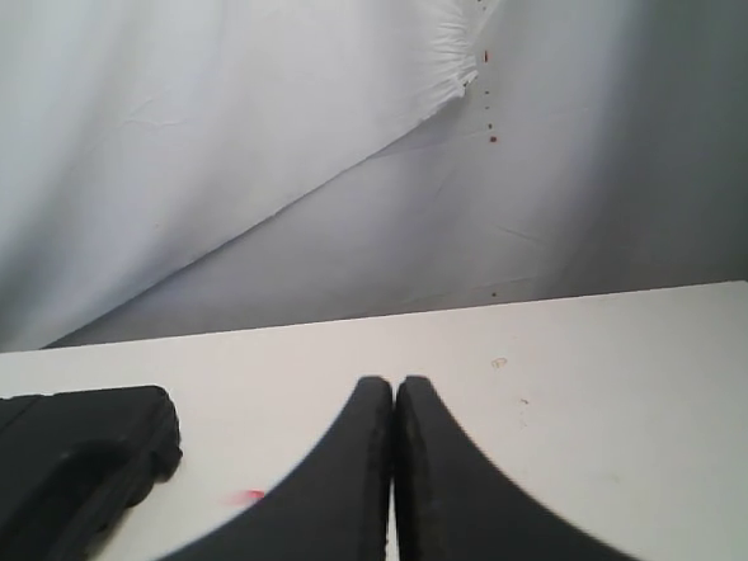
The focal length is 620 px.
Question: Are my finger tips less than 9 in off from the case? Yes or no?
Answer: no

